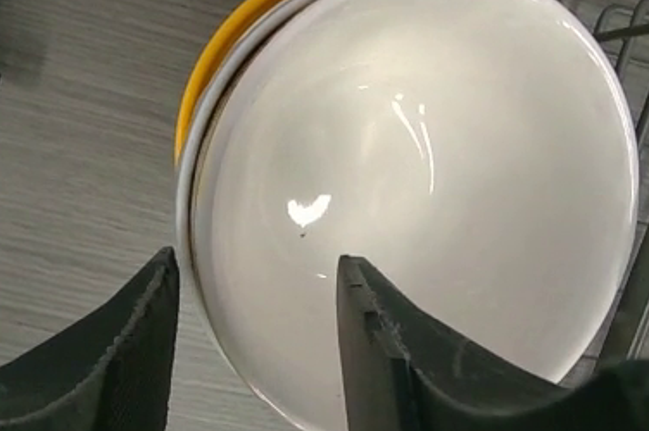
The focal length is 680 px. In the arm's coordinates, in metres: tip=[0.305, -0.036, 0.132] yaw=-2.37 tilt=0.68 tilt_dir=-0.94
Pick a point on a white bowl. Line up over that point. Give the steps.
White bowl: at (428, 124)
Going straight down, the gripper lands at: (256, 245)
Error right in the image ≈ 0.046 m
Error up in the image ≈ 0.028 m
Image right, in the arm's axes = (cos(yaw), sin(yaw)) = (cos(-2.37), sin(-2.37)) = (-0.717, -0.697)
Image up, in the arm's axes = (-sin(yaw), cos(yaw)) = (0.697, -0.717)
Move = error right × image right + error up × image up = 0.046 × (-0.717, -0.697) + 0.028 × (0.697, -0.717) = (-0.013, -0.052) m
New position = tip + move = (0.305, -0.036) + (-0.013, -0.052) = (0.292, -0.088) m
Length of the move = √((-0.013)² + (-0.052)²) = 0.054 m
Lined up to begin with (within 0.02 m)? 0.054 ≥ 0.02, so no
